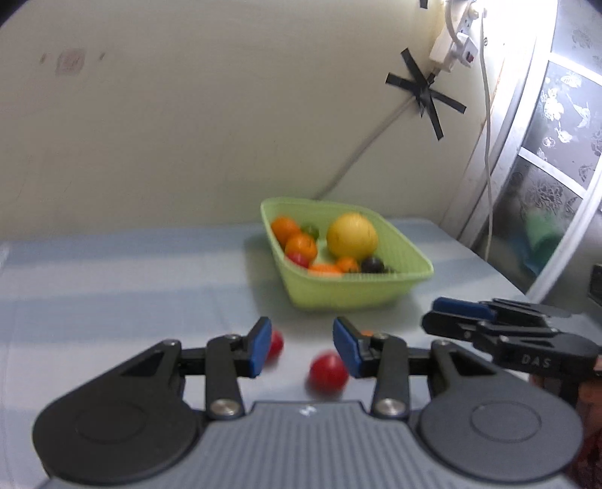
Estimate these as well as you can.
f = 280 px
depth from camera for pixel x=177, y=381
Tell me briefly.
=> Depth: 7.7 cm.
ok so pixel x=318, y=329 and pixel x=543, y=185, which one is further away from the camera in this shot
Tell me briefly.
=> I think pixel x=543, y=185.
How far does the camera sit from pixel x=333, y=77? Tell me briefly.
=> 32.7 cm, roughly.
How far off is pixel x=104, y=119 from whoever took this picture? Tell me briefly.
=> Pixel x=104, y=119 sits about 22.6 cm away.
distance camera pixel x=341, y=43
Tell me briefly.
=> 29.6 cm or so.
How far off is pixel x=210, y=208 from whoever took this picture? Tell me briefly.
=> About 36.8 cm.
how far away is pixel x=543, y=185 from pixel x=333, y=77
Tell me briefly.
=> Roughly 54.6 cm in a straight line.
